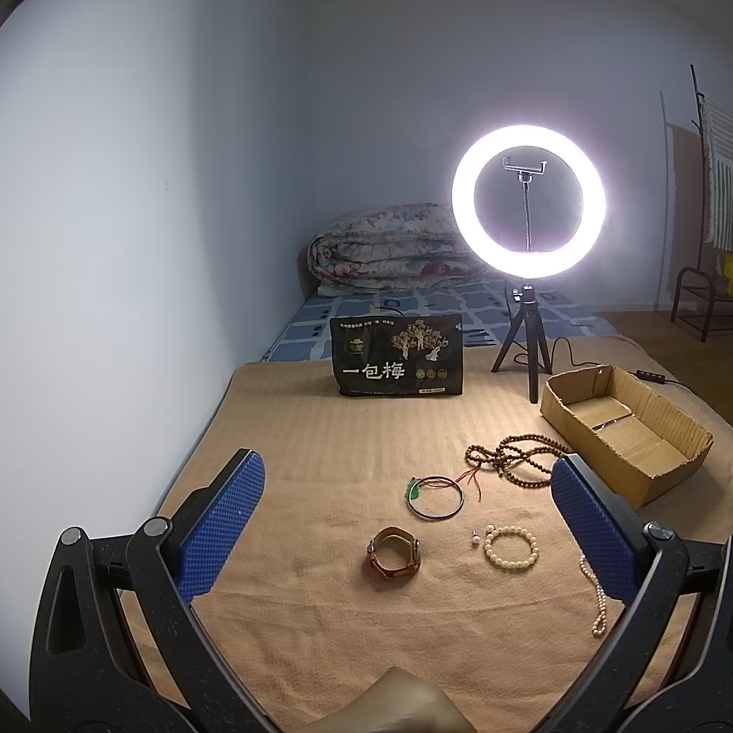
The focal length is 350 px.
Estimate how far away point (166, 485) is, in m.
0.415
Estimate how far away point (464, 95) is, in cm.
137.0
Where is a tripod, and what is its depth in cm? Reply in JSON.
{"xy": [530, 316], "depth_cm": 58.7}
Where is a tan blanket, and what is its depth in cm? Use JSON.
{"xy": [297, 614], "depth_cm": 26.4}
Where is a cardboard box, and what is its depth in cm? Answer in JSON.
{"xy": [627, 431], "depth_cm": 46.8}
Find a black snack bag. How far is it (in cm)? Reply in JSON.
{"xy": [379, 354], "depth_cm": 61.7}
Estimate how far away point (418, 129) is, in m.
1.448
